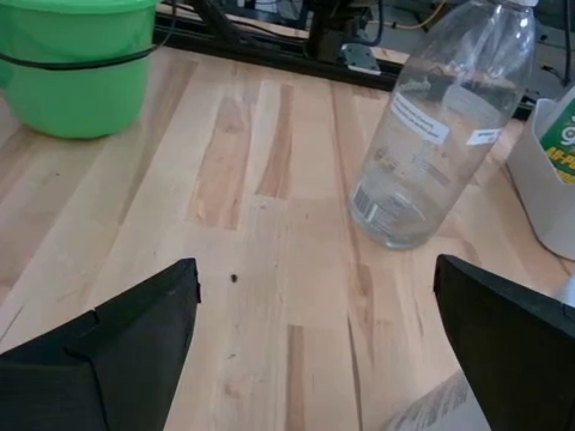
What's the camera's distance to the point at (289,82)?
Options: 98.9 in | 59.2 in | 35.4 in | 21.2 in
21.2 in
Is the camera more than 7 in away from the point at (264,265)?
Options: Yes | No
Yes
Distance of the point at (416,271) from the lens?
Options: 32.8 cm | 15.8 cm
32.8 cm
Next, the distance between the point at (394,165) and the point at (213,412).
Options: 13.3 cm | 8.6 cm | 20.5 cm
20.5 cm
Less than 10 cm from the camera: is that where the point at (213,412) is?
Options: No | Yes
No
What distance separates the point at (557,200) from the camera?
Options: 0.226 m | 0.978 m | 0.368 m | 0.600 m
0.368 m
